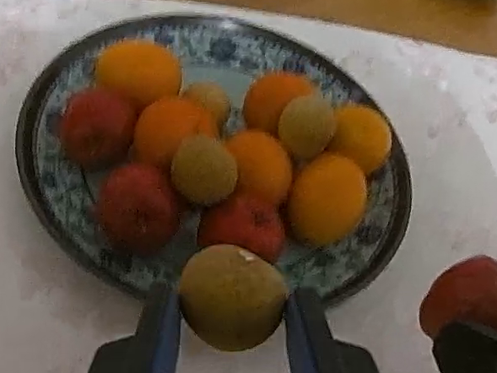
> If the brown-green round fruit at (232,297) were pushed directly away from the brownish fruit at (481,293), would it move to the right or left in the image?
left
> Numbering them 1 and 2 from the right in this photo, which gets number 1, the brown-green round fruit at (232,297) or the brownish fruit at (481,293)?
the brownish fruit
